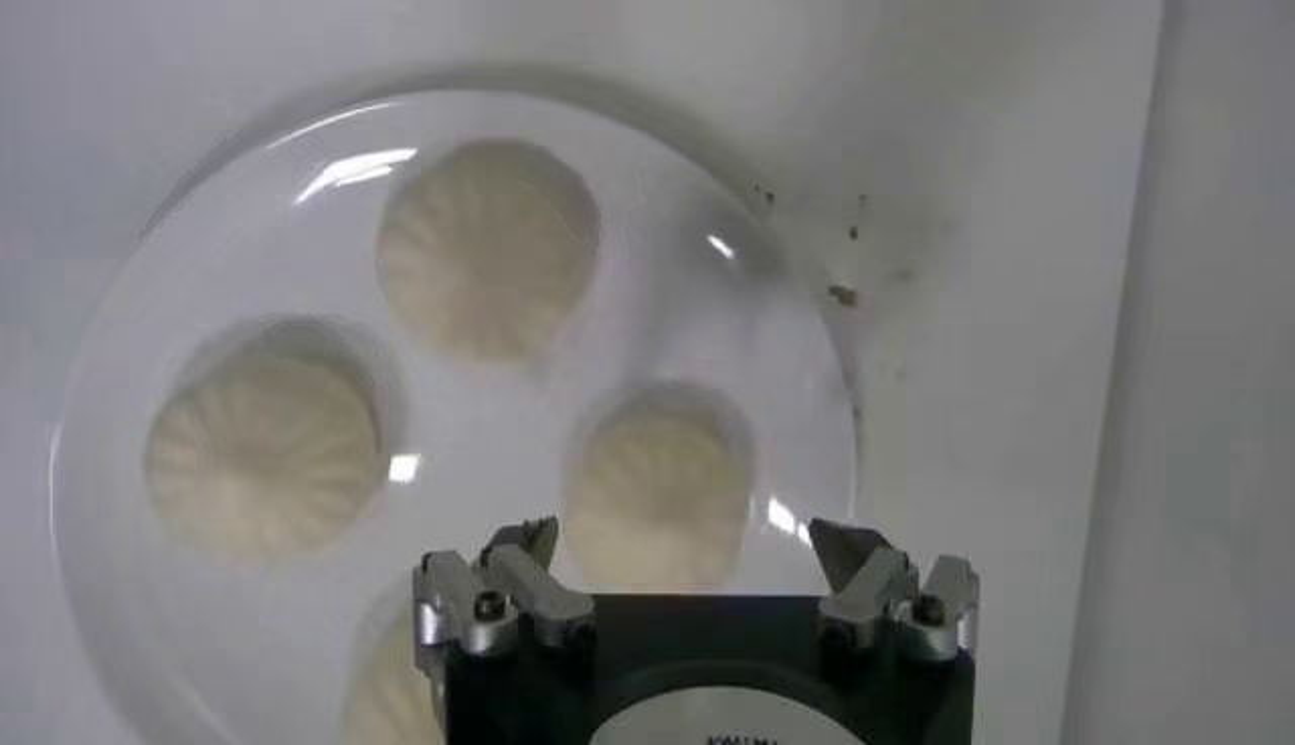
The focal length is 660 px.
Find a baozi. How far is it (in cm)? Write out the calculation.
Location: (656, 486)
Endpoints: (569, 497), (747, 497)
Size in pixels = 747 − 569 = 178 px
Physical size ≈ 8.2 cm
Depth = focal length × physical size / size in pixels = 660 × 8.2 / 178 = 30.4 cm
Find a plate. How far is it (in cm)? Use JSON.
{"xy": [122, 365], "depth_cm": 24.6}
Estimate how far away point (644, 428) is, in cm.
29.9
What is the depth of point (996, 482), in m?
0.33
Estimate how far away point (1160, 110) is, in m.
0.34
